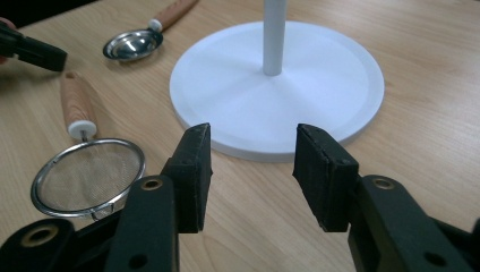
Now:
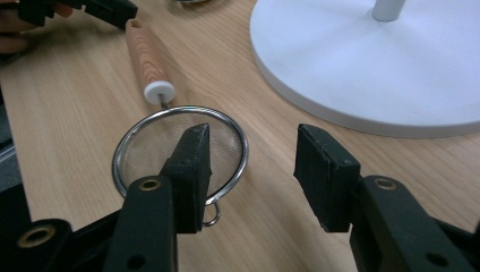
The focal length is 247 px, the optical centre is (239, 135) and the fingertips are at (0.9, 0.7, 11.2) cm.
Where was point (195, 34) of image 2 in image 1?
[127, 86]
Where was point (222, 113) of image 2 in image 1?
[132, 143]
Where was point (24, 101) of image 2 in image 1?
out of view
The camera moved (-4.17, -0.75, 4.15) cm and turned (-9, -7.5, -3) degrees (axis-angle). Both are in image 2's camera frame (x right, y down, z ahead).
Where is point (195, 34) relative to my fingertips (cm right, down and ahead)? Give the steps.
Same point in image 1: (127, 86)
Lens distortion: small
Without the rotation = (127, 86) rotated by (9, 7.5, 3) degrees = (164, 42)
Shift in x = 164 − 195 = -31 px
Pixels from centre = 164 − 239 = -75 px
Depth = (focal length × move right − pixels from centre × move ahead) ÷ shift = (247 × (-4.17) − (-75) × 4.15) ÷ (-31) = (-1029.99 − (-311.25)) ÷ (-31) = -718.74 ÷ (-31) = 23.2 cm
Right of the camera = (x − centre x) × depth ÷ focal length = (195 − 239) × 23.2 ÷ 247 = -4.1 cm
Down from the camera = (y − centre y) × depth ÷ focal length = (34 − 135) × 23.2 ÷ 247 = -9.5 cm
From the fingertips = (right, down, depth) − fingertips = (-4.1, -9.5, 23.2) − (0.9, 0.7, 11.2) = (-5.0, -10.2, 12.0) cm
Between the fingers? no
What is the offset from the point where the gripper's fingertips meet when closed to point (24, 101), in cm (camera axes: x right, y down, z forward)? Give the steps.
Same point in image 1: out of view, so can't triangulate
Depth ≈ 21.0 cm
Right of the camera ≈ -18.5 cm
Down from the camera ≈ -3.0 cm
From the fingertips = (right, down, depth) − fingertips = (-18.5, -3.0, 21.0) − (0.9, 0.7, 11.2) = (-19.4, -3.7, 9.8) cm
Between the fingers? no
